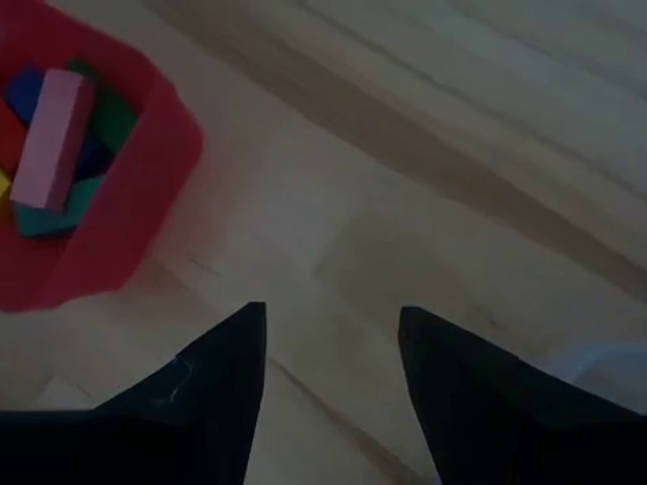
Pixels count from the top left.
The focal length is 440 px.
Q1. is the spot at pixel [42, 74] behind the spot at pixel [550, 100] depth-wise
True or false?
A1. True

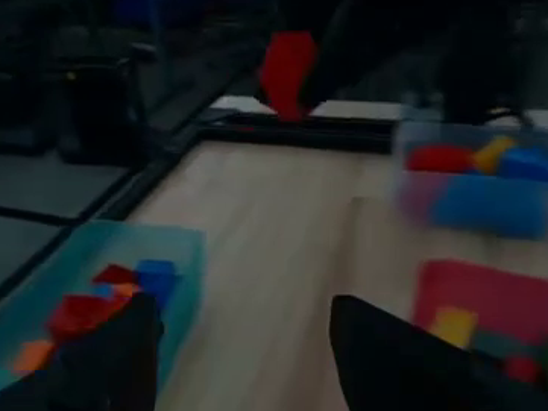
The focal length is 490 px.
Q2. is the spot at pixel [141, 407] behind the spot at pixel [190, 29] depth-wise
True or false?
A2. False

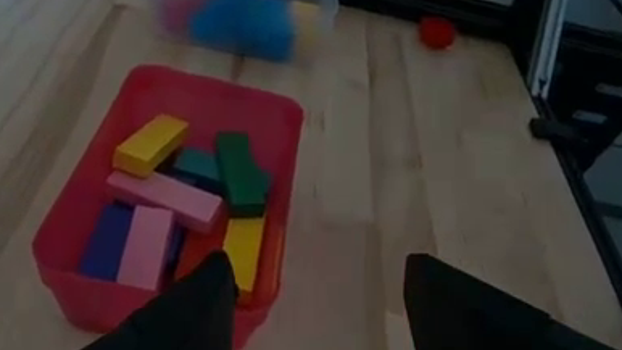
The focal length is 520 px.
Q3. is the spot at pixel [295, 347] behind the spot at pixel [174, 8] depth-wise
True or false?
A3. False

